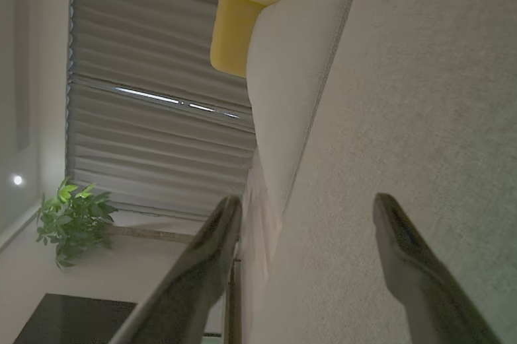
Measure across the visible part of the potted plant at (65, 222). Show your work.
Real size ≈ 68.2 cm
Endpoints: (38, 236), (108, 203)
Apparent size = √((108 - 38)² + (236 - 203)²) = 77 px
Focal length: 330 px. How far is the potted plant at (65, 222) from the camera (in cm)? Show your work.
Distance = focal length × real size / apparent size = 330 × 68.2 / 77 = 292.3 cm
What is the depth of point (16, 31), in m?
2.727
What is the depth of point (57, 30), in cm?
304.9
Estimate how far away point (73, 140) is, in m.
3.533
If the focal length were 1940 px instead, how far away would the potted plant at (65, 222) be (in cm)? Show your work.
Distance = focal length × real size / apparent size = 1940 × 68.2 / 77 = 1718.3 cm
